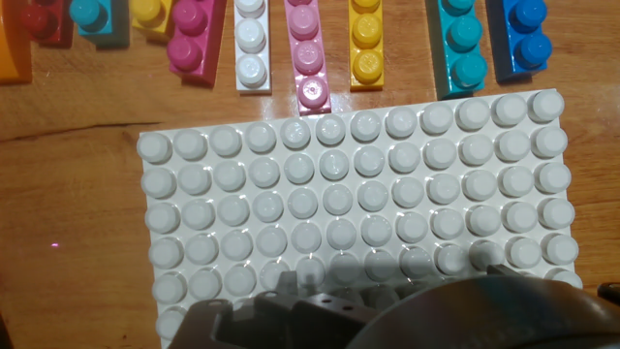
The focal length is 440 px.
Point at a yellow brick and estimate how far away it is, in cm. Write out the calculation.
Pixel: (364, 72)
Opposite edges: (350, 45), (383, 44)
Size in pixels = √((383 - 350)² + (45 - 44)²) = 33 px
Physical size ≈ 3.0 cm
Distance = focal length × physical size / size in pixels = 440 × 3.0 / 33 = 40.0 cm
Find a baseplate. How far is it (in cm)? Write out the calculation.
Pixel: (248, 280)
Opposite edges: (151, 239), (565, 194)
Size in pixels = √((565 - 151)² + (239 - 194)²) = 416 px
Physical size ≈ 37.6 cm
Distance = focal length × physical size / size in pixels = 440 × 37.6 / 416 = 39.8 cm
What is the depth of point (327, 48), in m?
0.426
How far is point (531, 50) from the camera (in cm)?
37.0
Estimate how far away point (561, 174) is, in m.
0.383
